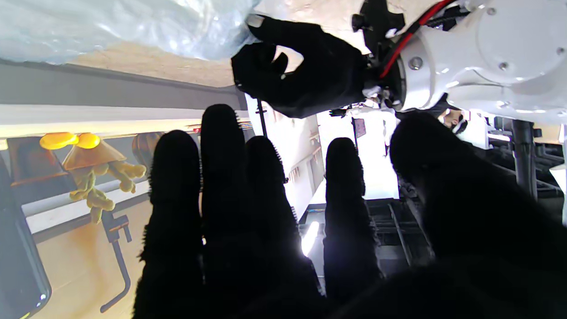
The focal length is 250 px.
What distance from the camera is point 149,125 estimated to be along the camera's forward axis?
598 millimetres

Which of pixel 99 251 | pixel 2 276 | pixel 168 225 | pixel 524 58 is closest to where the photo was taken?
pixel 168 225

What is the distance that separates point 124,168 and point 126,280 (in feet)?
0.726

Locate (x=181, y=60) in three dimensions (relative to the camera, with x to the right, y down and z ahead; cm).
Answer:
(-22.6, -22.0, 54.6)

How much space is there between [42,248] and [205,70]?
49.9 centimetres

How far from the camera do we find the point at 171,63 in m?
0.553

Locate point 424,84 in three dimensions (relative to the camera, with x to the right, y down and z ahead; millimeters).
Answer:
(125, -67, 221)

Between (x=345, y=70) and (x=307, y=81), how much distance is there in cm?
3.6

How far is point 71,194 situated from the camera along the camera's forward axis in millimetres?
418

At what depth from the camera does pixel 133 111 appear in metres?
0.565

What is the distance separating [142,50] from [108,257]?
0.389 metres

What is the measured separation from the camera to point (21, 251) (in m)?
0.344

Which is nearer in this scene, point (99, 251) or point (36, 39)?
point (36, 39)

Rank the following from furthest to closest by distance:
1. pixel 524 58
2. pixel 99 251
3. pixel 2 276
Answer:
pixel 99 251
pixel 2 276
pixel 524 58

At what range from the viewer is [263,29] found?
0.228 metres

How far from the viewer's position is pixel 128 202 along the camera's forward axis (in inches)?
20.07

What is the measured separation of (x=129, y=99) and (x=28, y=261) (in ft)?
1.173

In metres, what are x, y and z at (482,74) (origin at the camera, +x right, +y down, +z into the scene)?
(0.167, -0.072, 0.209)

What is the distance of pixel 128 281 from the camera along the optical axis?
0.477m

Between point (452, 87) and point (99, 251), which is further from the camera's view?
point (99, 251)

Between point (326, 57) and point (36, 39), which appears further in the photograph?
point (36, 39)

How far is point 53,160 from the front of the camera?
15.98 inches

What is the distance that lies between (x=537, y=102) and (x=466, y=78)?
0.056 m
